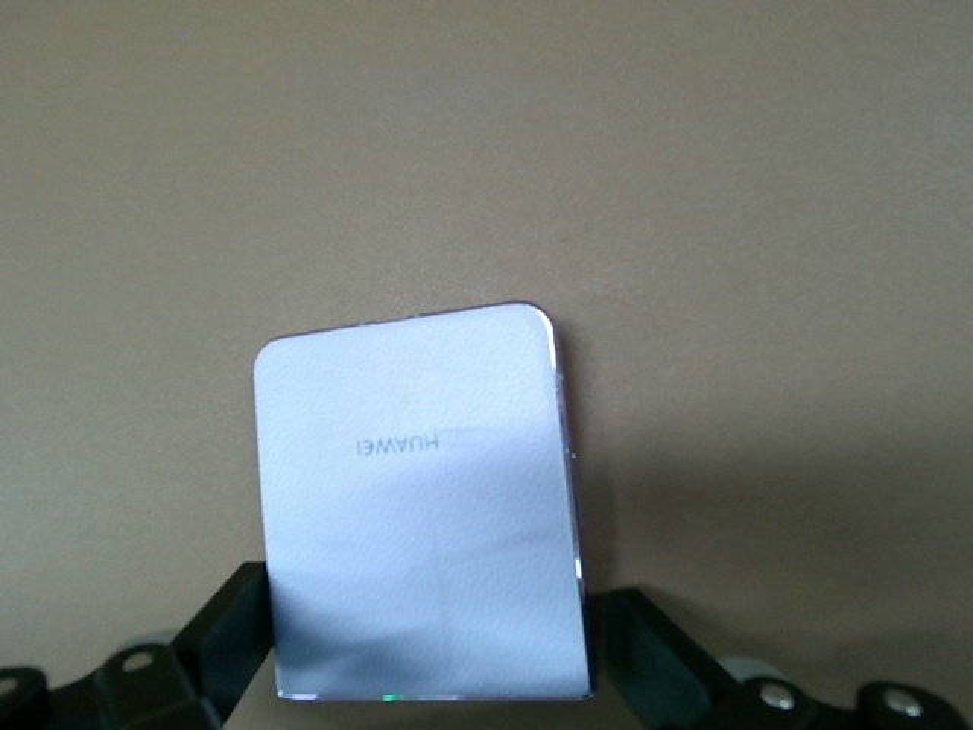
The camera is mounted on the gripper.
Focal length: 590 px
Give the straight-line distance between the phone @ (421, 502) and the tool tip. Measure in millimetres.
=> Approximately 44 millimetres.
